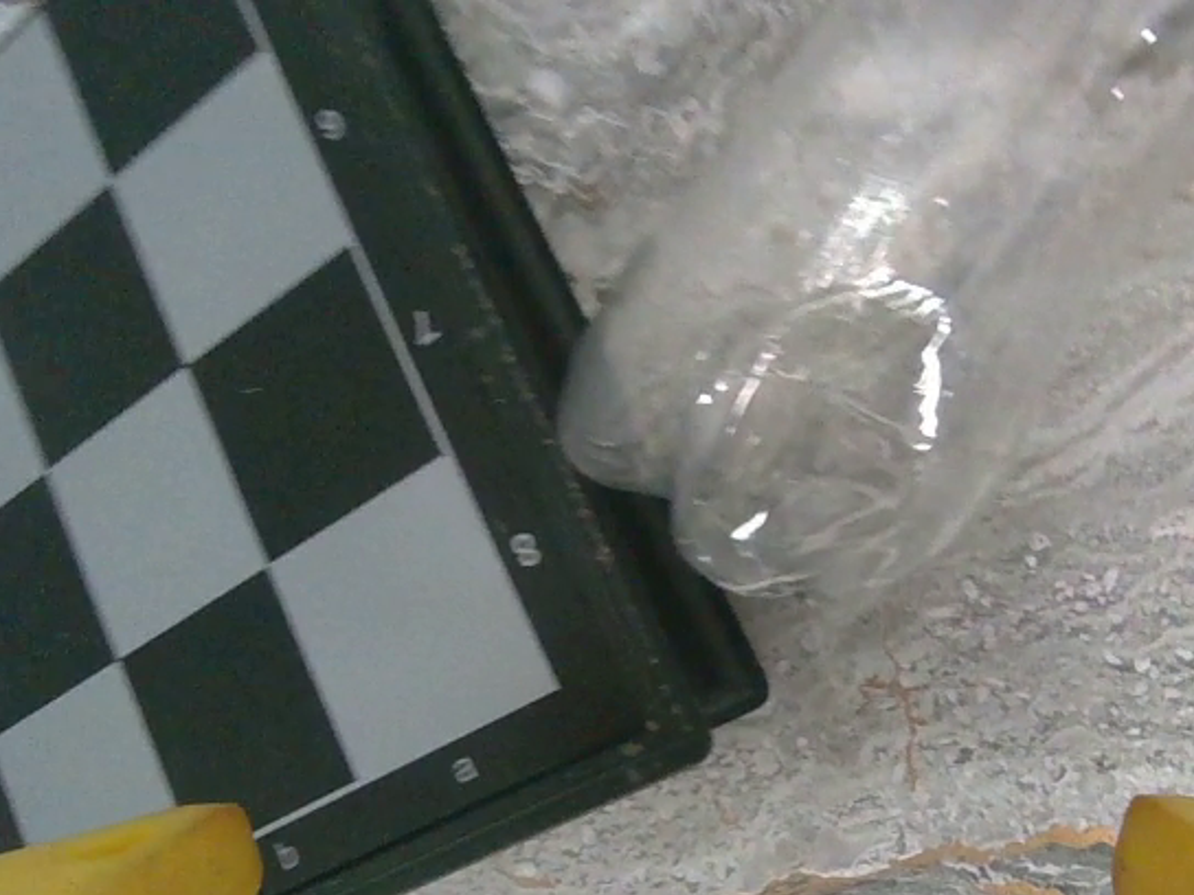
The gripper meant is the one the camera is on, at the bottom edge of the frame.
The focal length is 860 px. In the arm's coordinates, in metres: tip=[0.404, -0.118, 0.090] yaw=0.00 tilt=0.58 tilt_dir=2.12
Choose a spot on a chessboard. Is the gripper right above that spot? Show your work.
Chessboard: at (290, 569)
Where the gripper would land: (806, 733)
Gap right in the image ≈ -0.078 m
Gap up in the image ≈ 0.031 m
Image right, in the arm's axes = (cos(yaw), sin(yaw)) = (cos(0.00), sin(0.00)) = (1.000, 0.000)
Image up, in the arm's axes = (-sin(yaw), cos(yaw)) = (0.000, 1.000)
Move = gap right × image right + gap up × image up = -0.078 × (1.000, 0.000) + 0.031 × (0.000, 1.000) = (-0.078, 0.031) m
Target = tip + move = (0.404, -0.118) + (-0.078, 0.031) = (0.326, -0.087) m
Distance to move = √((-0.078)² + 0.031²) = 0.084 m
Lined up (within 0.02 m)? 0.084 ≥ 0.02, so no
